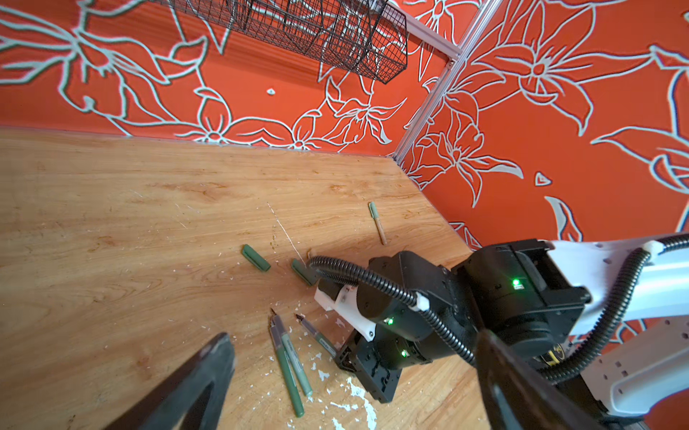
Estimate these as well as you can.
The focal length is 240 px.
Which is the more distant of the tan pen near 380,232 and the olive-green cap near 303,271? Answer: The tan pen
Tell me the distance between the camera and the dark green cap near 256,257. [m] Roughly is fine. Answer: 0.41 m
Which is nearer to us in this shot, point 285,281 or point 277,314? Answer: Point 277,314
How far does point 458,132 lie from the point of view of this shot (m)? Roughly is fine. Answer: 0.84 m
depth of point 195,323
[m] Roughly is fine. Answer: 0.32 m
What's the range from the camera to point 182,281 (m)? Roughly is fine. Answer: 0.35 m
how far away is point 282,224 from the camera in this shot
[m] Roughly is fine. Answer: 0.50 m
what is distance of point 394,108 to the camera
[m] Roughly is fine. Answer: 0.84 m
